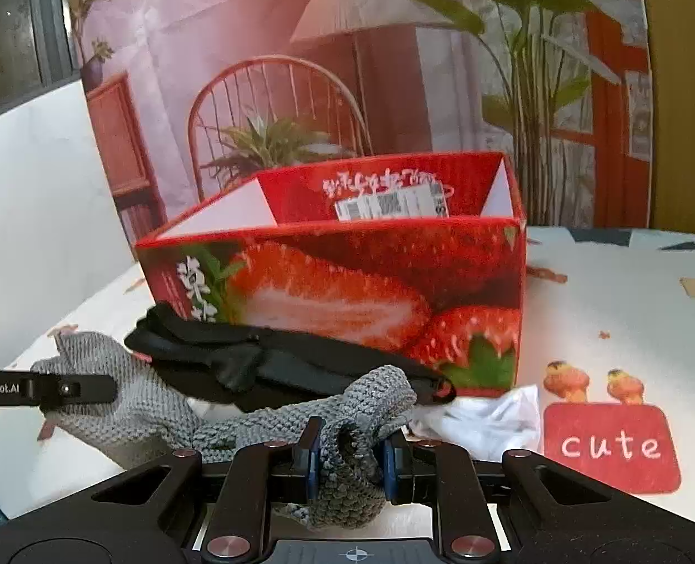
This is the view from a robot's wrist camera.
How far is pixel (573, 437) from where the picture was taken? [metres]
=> 0.223 m
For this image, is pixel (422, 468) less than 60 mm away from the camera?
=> Nope
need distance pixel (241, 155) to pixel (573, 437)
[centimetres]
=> 78.0 cm
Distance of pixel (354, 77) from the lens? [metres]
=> 0.665 m
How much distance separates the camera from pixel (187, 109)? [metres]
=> 0.798 m
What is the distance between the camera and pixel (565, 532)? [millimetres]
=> 51 mm
